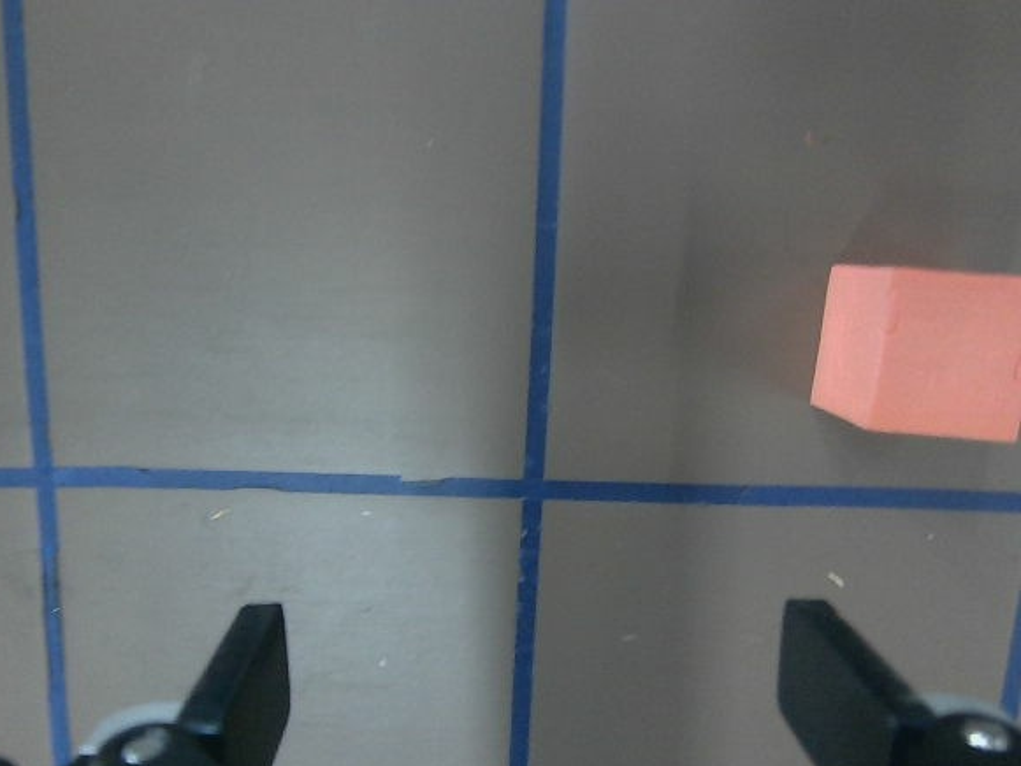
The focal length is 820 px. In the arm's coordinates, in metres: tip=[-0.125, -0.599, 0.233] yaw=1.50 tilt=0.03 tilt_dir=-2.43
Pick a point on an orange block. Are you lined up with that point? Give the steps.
Orange block: pixel (921, 343)
Spot straight below the gripper: (520, 412)
Gap right in the image: about 0.155 m
Gap up in the image: about 0.036 m
Image right, in the arm's axes = (cos(yaw), sin(yaw)) = (cos(1.50), sin(1.50)) = (0.071, 0.997)
Image up, in the arm's axes = (-sin(yaw), cos(yaw)) = (-0.997, 0.071)
Move = gap right * image right + gap up * image up = 0.155 * (0.071, 0.997) + 0.036 * (-0.997, 0.071) = (-0.025, 0.157) m
Target = tip + move = (-0.125, -0.599) + (-0.025, 0.157) = (-0.150, -0.442) m
Distance to move = sqrt((-0.025)^2 + 0.157^2) = 0.159 m
Lined up (within 0.02 m)? 0.159 >= 0.02, so no
